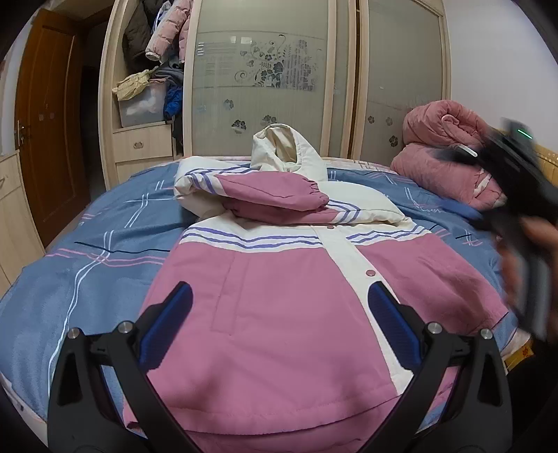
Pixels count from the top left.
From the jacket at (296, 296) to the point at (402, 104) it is 145.5 centimetres.
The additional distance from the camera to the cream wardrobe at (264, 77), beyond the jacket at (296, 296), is 70.7 centimetres.
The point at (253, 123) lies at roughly 106.5 centimetres from the camera.
